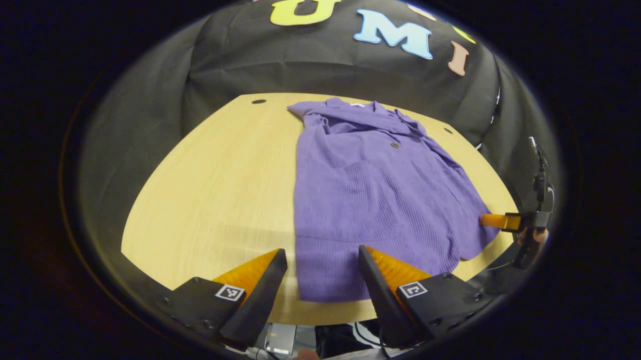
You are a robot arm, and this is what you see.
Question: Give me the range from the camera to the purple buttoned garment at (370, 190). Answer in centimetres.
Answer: 22.6 centimetres

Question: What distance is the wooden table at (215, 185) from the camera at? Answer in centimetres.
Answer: 22.1 centimetres

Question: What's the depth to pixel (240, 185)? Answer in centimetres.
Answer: 22.7 centimetres

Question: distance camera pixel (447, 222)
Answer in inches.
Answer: 7.3 inches

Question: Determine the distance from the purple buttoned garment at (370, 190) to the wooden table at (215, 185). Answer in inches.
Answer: 9.6 inches

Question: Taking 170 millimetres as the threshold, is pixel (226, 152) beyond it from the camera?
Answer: Yes

